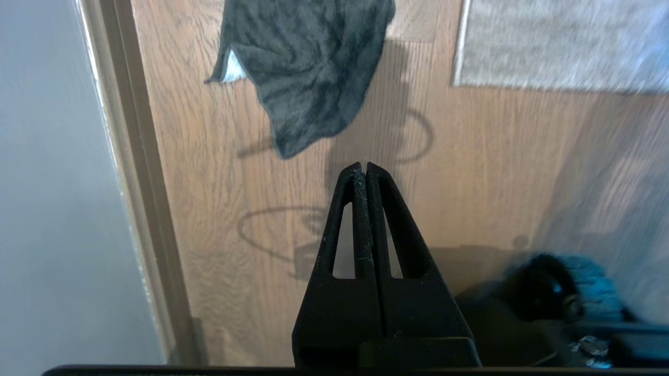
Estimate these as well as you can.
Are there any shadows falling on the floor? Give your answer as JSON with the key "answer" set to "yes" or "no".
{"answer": "yes"}
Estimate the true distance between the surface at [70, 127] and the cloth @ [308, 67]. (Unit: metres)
0.267 m
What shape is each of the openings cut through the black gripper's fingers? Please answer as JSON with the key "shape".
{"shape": "triangular"}
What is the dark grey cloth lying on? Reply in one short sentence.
The dark grey cloth is lying on the wooden floor.
